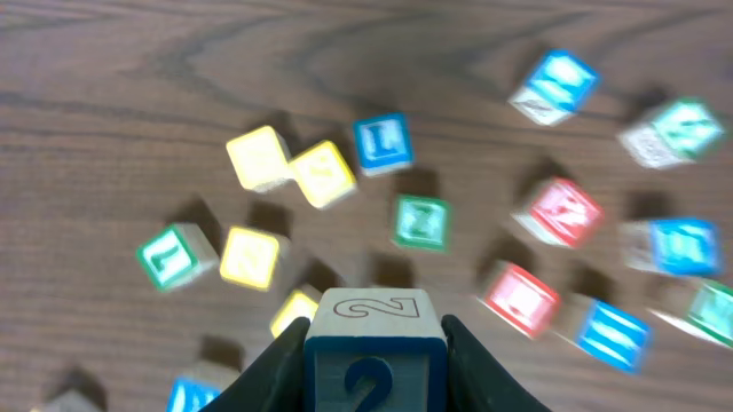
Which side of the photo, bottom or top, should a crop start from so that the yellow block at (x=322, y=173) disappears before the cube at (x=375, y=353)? Top.
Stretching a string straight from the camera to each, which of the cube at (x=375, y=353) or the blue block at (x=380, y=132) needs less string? The cube.
